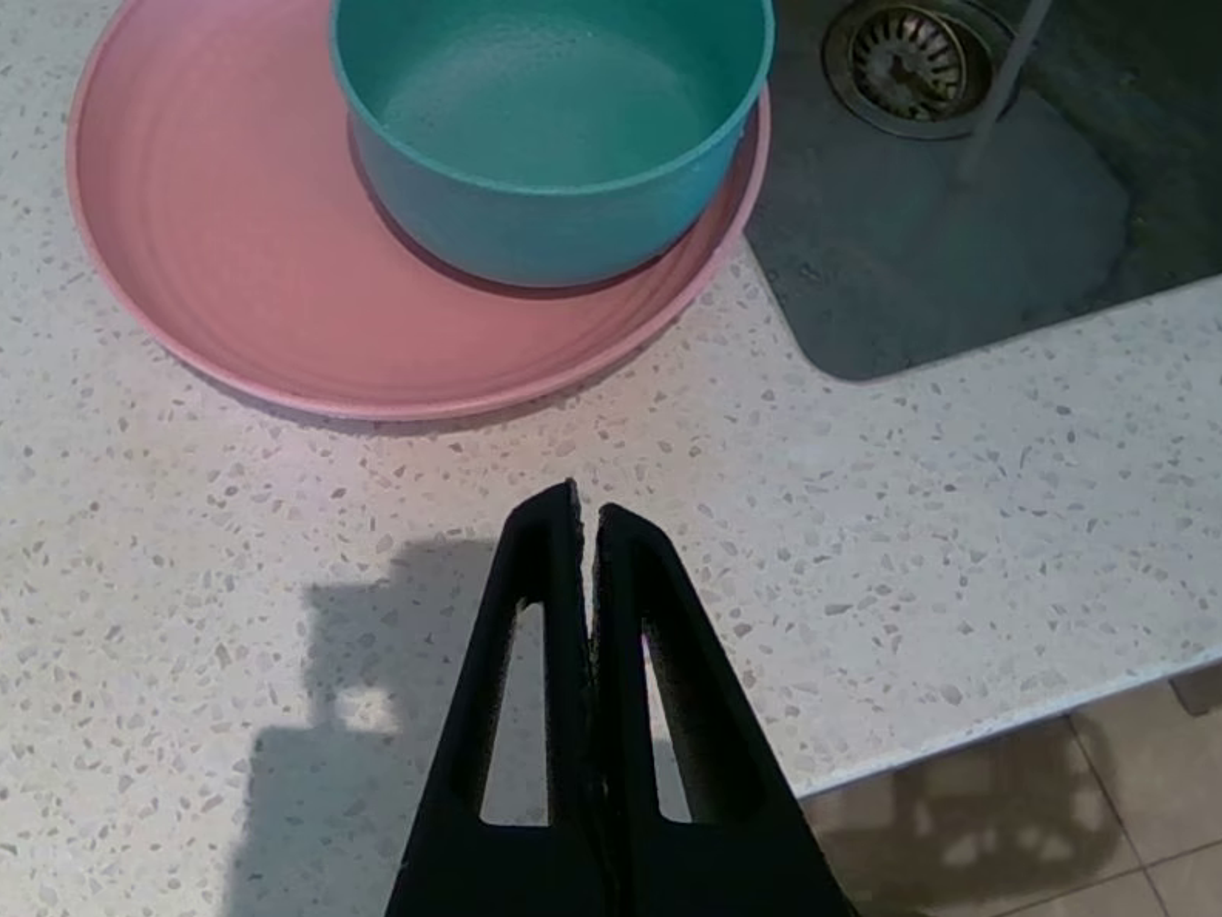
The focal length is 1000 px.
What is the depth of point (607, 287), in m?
0.28
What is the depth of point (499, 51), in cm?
30.8
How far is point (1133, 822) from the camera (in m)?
0.97
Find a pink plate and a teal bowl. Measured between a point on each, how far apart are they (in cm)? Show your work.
Pink plate: at (261, 267), depth ≈ 28.8 cm
Teal bowl: at (548, 110), depth ≈ 30.3 cm
Offset across the image ≈ 9.9 cm
Depth offset = 30.3 - 28.8 = 1.5 cm
Total distance = √(offset across the image² + depth offset²) = √(9.9² + 1.5²) = 10.0 cm
